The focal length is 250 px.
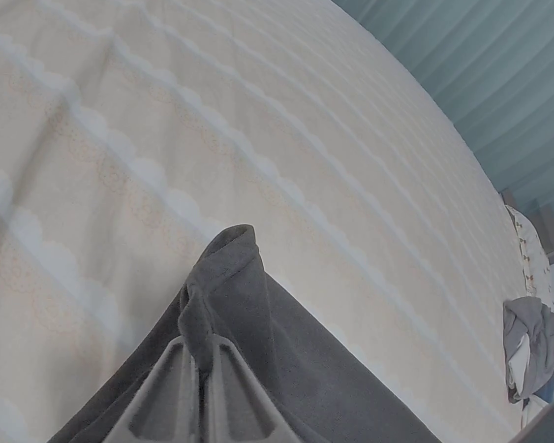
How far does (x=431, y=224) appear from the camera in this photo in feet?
1.206

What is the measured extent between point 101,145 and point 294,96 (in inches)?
8.83

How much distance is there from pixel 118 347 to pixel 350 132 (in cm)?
33.0

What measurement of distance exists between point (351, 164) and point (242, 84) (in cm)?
14.6

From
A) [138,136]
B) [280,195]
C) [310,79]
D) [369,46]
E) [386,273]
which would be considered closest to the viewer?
[138,136]

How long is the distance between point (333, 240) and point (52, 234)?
8.02 inches

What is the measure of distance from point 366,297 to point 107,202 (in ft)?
0.694

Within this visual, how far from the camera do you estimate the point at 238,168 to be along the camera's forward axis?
18.8cm

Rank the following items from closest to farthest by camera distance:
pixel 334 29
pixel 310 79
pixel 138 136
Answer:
pixel 138 136 < pixel 310 79 < pixel 334 29

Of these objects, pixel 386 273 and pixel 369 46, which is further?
pixel 369 46

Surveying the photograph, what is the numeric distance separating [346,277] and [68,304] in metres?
0.197

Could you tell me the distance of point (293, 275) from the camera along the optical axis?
18.2 cm

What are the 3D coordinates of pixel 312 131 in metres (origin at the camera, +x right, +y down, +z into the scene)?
(0.040, -0.094, 0.269)

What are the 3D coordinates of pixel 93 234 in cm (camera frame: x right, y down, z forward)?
(-9.5, 0.8, 11.1)

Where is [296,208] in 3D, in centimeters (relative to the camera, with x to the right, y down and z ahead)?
(1.6, -1.0, 20.9)

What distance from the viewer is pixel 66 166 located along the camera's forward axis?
112 millimetres

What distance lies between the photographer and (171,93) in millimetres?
177

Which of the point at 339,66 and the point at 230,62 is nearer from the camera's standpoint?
the point at 230,62

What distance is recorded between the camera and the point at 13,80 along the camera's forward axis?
0.100 m

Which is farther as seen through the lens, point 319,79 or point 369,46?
point 369,46

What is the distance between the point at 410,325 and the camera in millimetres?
243

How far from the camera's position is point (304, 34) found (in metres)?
0.422

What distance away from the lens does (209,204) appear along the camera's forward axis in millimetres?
162
